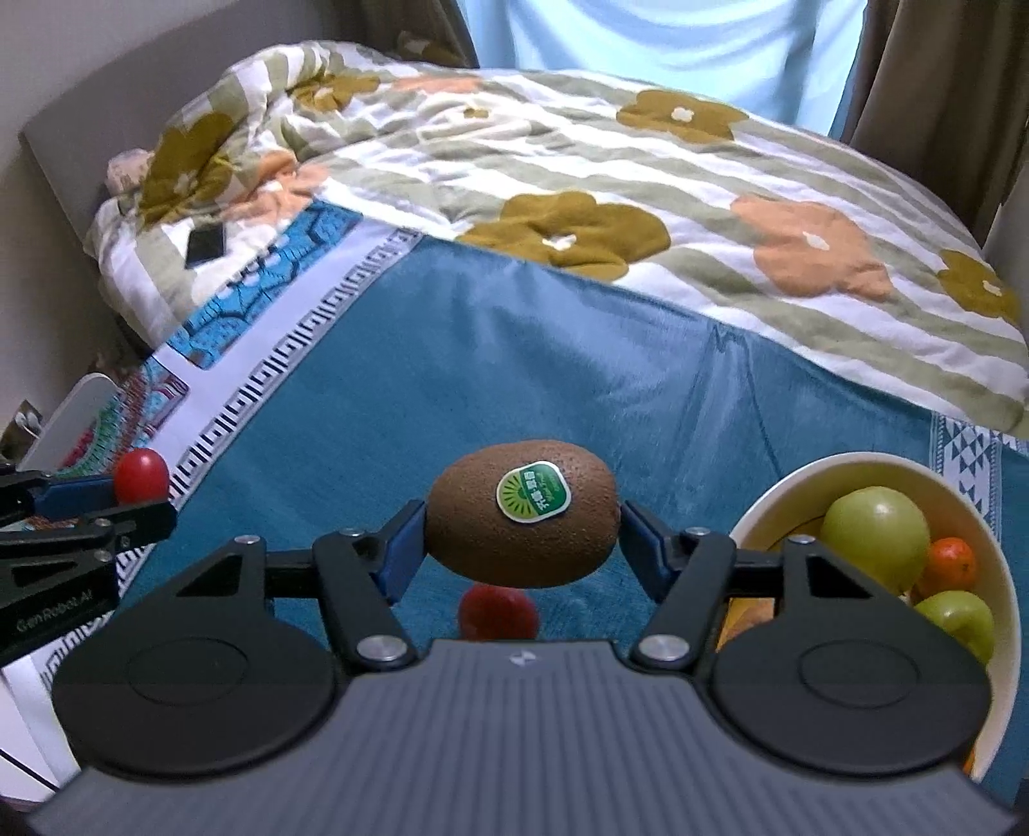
Question: To widen the gap between the smaller tomato at pixel x=141, y=471 and the kiwi by nudging only the kiwi, which side of the kiwi do you touch, left or right, in the camera's view?
A: right
B: left
Answer: B

Question: To bring the smaller tomato at pixel x=141, y=471 into the middle of the view after focusing on the kiwi, should I tell the operator to pan right or left?
A: left
B: right
Answer: A

